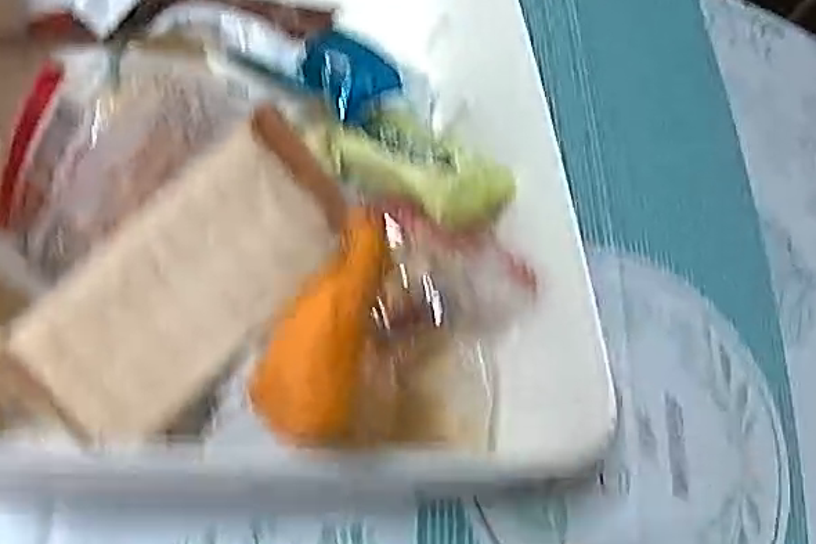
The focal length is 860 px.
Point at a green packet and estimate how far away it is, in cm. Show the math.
Location: (390, 154)
Endpoints: (331, 123), (501, 209)
Apparent span = sqrt((501 - 331)^2 + (209 - 123)^2) = 191 px
Actual span ≈ 7.6 cm
Distance from the camera = focal length * actual span / apparent span = 860 * 7.6 / 191 = 34.2 cm
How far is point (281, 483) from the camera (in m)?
0.28
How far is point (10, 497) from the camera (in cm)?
29.2
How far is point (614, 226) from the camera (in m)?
0.42
